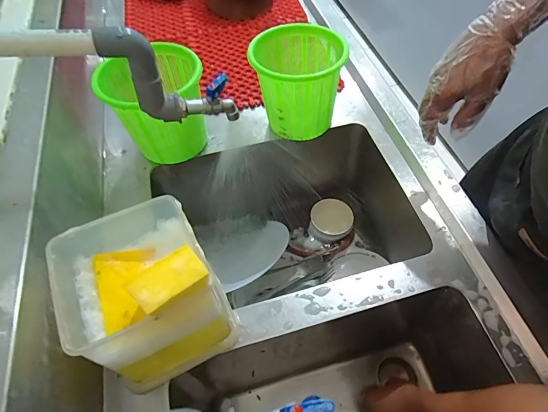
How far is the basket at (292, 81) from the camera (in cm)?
65.2
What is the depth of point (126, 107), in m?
0.547
